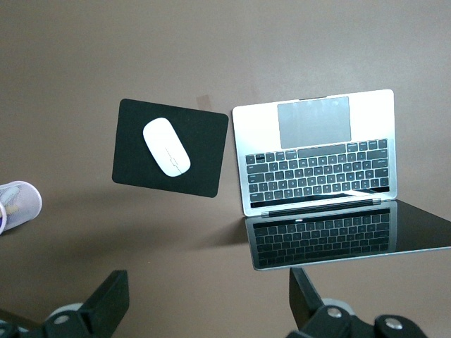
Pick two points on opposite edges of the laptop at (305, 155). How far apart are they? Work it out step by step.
True size ≈ 30.2 cm
Edges: (238, 163), (395, 145)
Apparent size = √((395 - 238)² + (163 - 145)²) = 158 px
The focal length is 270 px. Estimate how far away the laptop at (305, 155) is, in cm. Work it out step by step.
Distance = focal length · true size / apparent size = 270 · 30.2 / 158 = 51.6 cm
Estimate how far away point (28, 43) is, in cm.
49.5
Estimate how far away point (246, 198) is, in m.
0.529
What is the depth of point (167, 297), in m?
0.560
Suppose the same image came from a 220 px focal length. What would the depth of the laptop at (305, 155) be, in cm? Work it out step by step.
Distance = focal length · true size / apparent size = 220 · 30.2 / 158 = 42.1 cm
